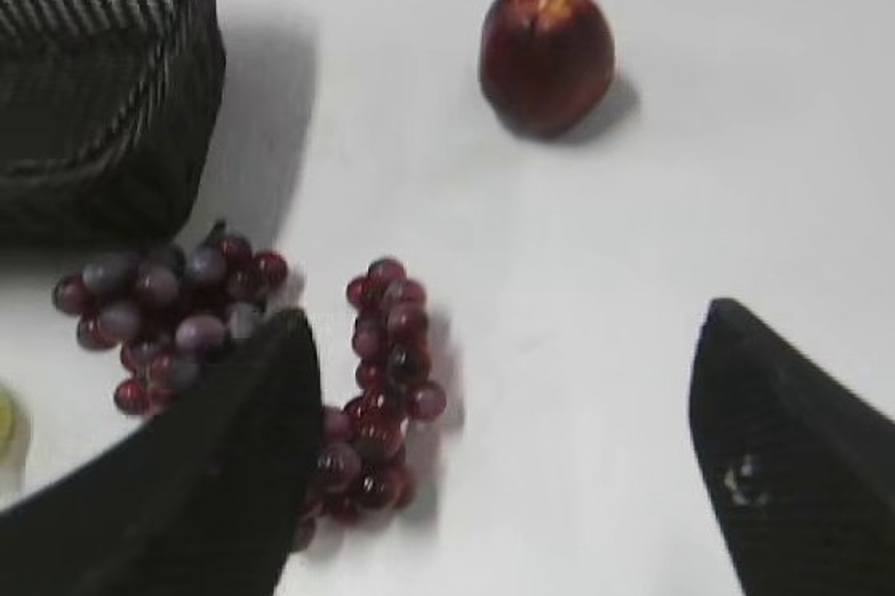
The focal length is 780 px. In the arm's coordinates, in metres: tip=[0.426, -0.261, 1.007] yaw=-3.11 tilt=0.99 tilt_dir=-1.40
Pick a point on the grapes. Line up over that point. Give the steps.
Grapes: pixel (200, 335)
Where the gripper would land: (617, 558)
Error right in the picture: about -0.153 m
Error up in the picture: about 0.079 m
Picture right, in the arm's axes = (cos(yaw), sin(yaw)) = (cos(-3.11), sin(-3.11)) = (-1.000, -0.032)
Picture up, in the arm's axes = (-sin(yaw), cos(yaw)) = (0.032, -1.000)
Move = error right * picture right + error up * picture up = -0.153 * (-1.000, -0.032) + 0.079 * (0.032, -1.000) = (0.156, -0.074) m
Goal = tip + move = (0.426, -0.261) + (0.156, -0.074) = (0.582, -0.335) m
Length of the move = sqrt(0.156^2 + (-0.074)^2) = 0.173 m
Lined up to begin with (within 0.02 m)? 0.173 >= 0.02, so no
